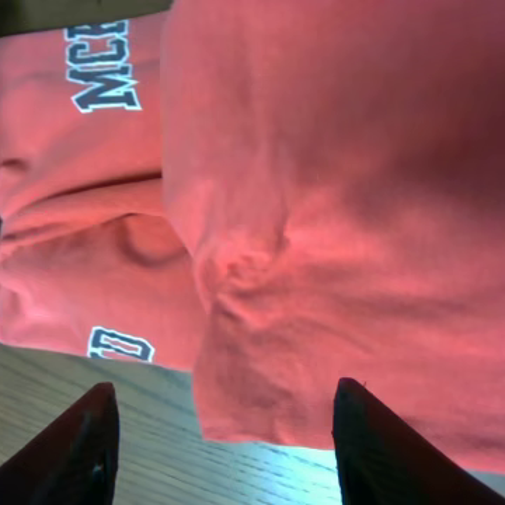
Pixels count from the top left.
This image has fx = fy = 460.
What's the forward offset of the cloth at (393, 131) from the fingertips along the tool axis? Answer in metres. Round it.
0.10 metres more.

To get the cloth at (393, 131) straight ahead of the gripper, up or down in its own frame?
Move the gripper up.

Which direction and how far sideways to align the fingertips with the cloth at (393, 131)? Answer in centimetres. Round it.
From here, 6 centimetres to the right.

